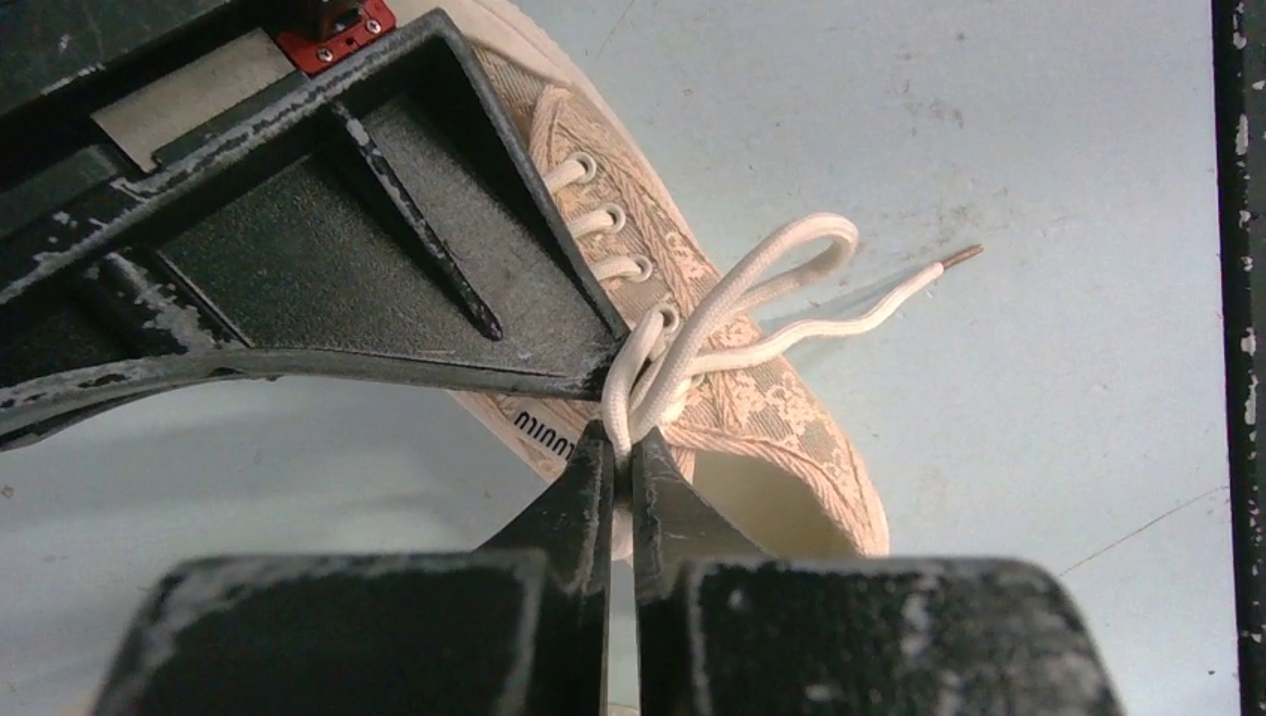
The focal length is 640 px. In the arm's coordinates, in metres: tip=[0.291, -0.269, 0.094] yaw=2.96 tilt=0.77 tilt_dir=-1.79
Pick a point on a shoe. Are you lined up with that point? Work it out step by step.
Shoe: at (766, 455)
Spot straight below the gripper: (620, 382)
Error right in the picture: about 0.037 m
Error up in the picture: about -0.009 m
Picture right, in the arm's axes = (cos(yaw), sin(yaw)) = (cos(2.96), sin(2.96)) = (-0.984, 0.181)
Picture up, in the arm's axes = (-sin(yaw), cos(yaw)) = (-0.181, -0.984)
Move = error right * picture right + error up * picture up = 0.037 * (-0.984, 0.181) + (-0.009) * (-0.181, -0.984) = (-0.035, 0.016) m
Target = tip + move = (0.291, -0.269) + (-0.035, 0.016) = (0.256, -0.253) m
Length of the move = sqrt((-0.035)^2 + 0.016^2) = 0.038 m
Lined up (within 0.02 m)? 0.038 >= 0.02, so no
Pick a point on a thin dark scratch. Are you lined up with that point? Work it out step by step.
Thin dark scratch: at (1215, 491)
Spot straight below the gripper: (620, 382)
Error right in the picture: about 0.240 m
Error up in the picture: about -0.046 m
Picture right, in the arm's axes = (cos(yaw), sin(yaw)) = (cos(2.96), sin(2.96)) = (-0.984, 0.181)
Picture up, in the arm's axes = (-sin(yaw), cos(yaw)) = (-0.181, -0.984)
Move = error right * picture right + error up * picture up = 0.240 * (-0.984, 0.181) + (-0.046) * (-0.181, -0.984) = (-0.228, 0.089) m
Target = tip + move = (0.291, -0.269) + (-0.228, 0.089) = (0.063, -0.180) m
Length of the move = sqrt((-0.228)^2 + 0.089^2) = 0.245 m
Lined up (within 0.02 m)? 0.245 >= 0.02, so no
